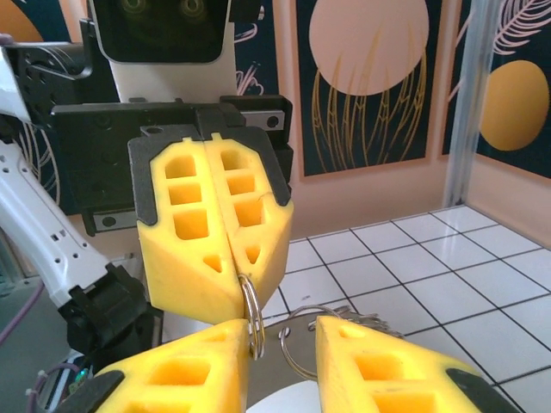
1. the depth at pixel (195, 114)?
Around 13.9 centimetres.
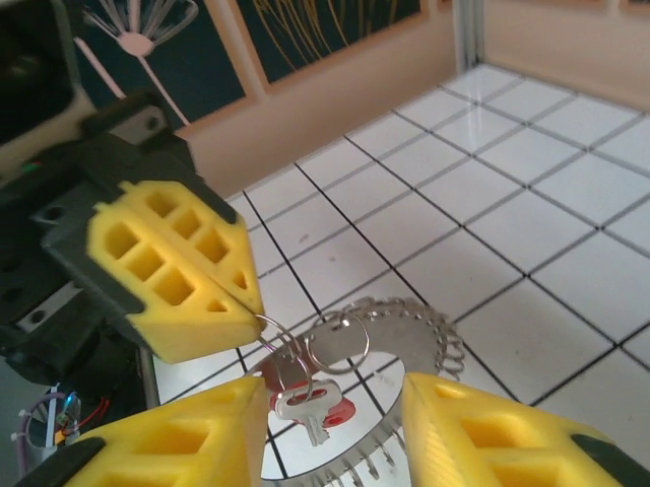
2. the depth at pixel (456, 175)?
Around 55.0 centimetres.
